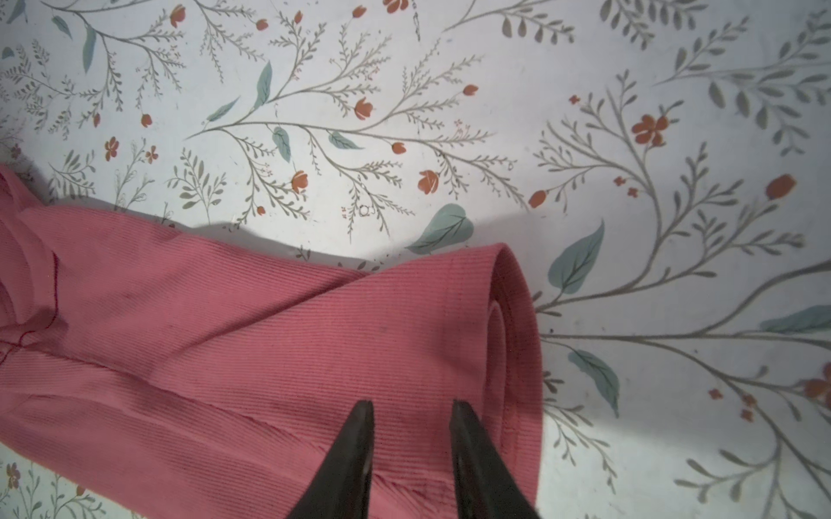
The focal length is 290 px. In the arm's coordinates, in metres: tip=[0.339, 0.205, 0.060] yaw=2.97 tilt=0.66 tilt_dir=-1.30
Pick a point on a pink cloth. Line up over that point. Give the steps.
Pink cloth: pixel (194, 357)
Going straight down, the gripper lands at: (428, 392)
Gap right in the image ≈ -0.137 m
Gap up in the image ≈ 0.004 m
Image right, in the arm's axes = (cos(yaw), sin(yaw)) = (cos(2.97), sin(2.97)) = (-0.985, 0.171)
Image up, in the arm's axes = (-sin(yaw), cos(yaw)) = (-0.171, -0.985)
Move = gap right · image right + gap up · image up = -0.137 · (-0.985, 0.171) + 0.004 · (-0.171, -0.985) = (0.134, -0.027) m
Target = tip + move = (0.339, 0.205) + (0.134, -0.027) = (0.473, 0.178) m
Distance to move = √(0.134² + (-0.027)²) = 0.137 m
Lined up already (within 0.02 m)? 0.137 ≥ 0.02, so no
